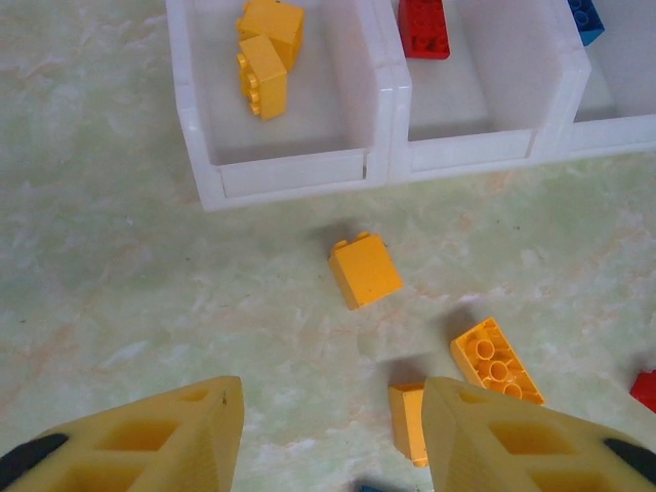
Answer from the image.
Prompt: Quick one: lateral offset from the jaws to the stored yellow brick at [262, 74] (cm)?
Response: 4.7 centimeters to the left.

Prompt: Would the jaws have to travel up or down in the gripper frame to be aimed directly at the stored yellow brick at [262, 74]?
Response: Up.

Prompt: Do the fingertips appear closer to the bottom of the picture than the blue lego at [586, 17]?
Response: Yes.

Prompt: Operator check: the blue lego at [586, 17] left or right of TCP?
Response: Right.

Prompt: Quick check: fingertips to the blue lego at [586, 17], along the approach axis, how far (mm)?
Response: Around 324 millimeters.

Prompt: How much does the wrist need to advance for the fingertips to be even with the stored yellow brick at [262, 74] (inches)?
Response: Around 8.1 inches.

